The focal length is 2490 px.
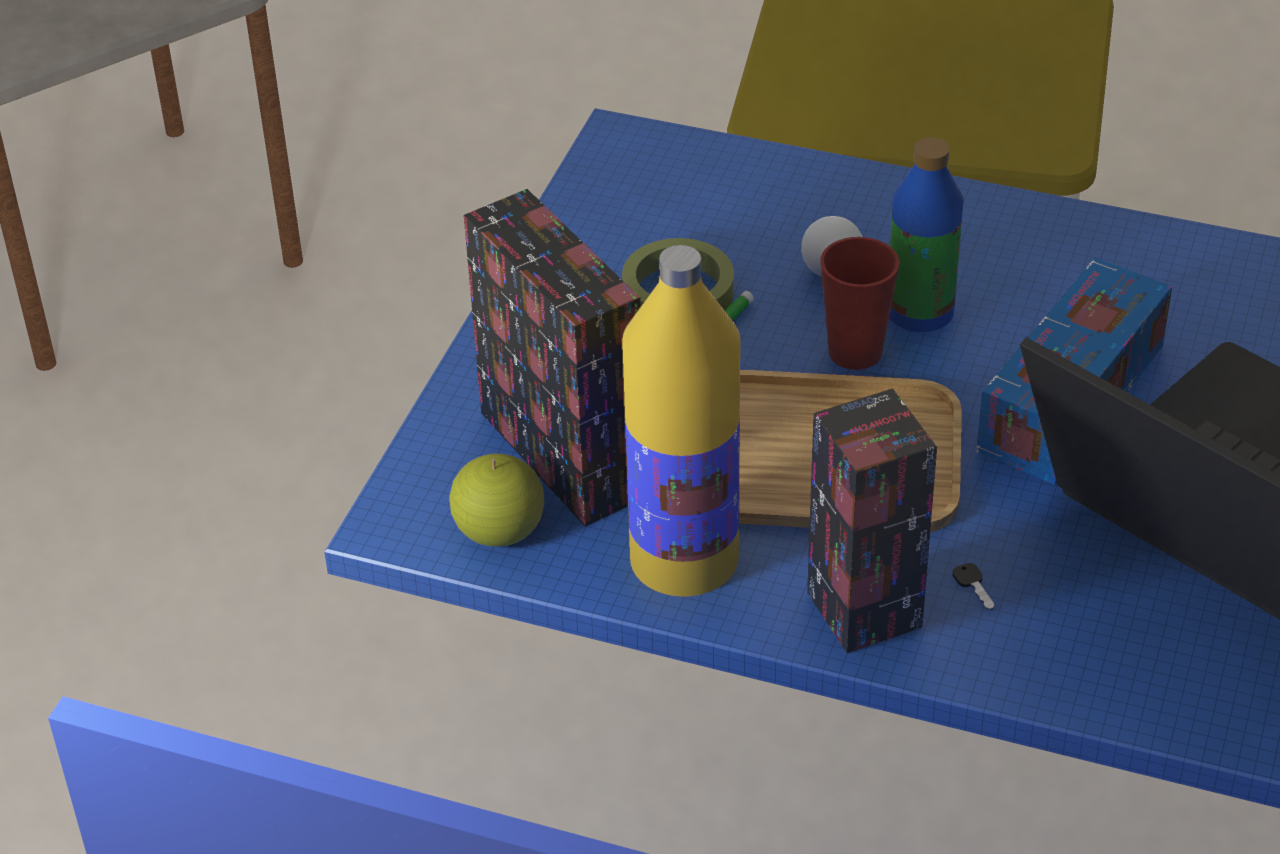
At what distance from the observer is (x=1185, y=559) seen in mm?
1991

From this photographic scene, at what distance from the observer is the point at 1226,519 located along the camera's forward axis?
6.132 ft

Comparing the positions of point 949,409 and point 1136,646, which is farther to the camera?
point 949,409

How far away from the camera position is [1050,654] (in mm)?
1932

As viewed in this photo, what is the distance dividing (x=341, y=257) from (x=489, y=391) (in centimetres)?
148.5

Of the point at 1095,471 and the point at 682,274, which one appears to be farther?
the point at 1095,471

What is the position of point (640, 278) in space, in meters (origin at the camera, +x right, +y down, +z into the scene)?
(0.000, -0.135, 2.269)

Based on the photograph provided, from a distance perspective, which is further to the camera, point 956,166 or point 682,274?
point 956,166

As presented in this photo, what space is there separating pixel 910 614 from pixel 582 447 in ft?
0.953

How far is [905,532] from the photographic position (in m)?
1.870

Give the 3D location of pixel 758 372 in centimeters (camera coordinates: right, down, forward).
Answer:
(10.3, -4.7, 216.1)

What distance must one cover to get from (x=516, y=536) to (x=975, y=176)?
1.106 meters

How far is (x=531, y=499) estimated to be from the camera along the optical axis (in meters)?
1.995

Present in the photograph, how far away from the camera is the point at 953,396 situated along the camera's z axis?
2.133 m

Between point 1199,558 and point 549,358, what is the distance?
0.537 m

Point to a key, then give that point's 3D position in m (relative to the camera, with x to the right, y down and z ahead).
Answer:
(973, 580), at (0.266, 0.122, 1.987)

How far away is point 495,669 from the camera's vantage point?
2972 mm

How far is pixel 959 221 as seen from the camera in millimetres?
2148
